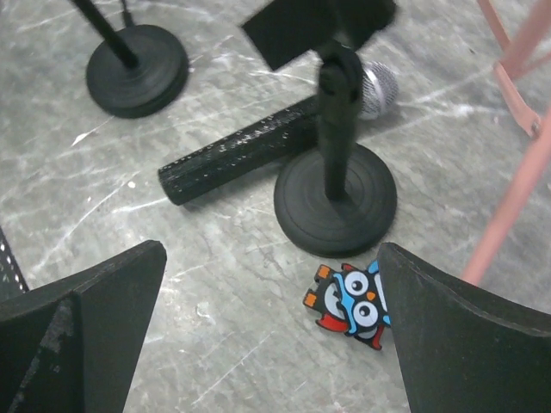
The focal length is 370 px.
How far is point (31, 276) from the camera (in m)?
0.356
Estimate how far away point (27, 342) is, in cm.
7.4
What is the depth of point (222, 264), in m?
0.337
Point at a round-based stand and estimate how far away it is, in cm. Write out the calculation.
Pixel: (132, 92)
Opposite edges: (97, 102), (178, 40)
Size in pixels = √((178 − 97)² + (102 − 40)²) = 102 px
True size ≈ 11.0 cm
Distance from the camera = focal length × true size ÷ size in pixels = 370 × 11.0 ÷ 102 = 39.9 cm
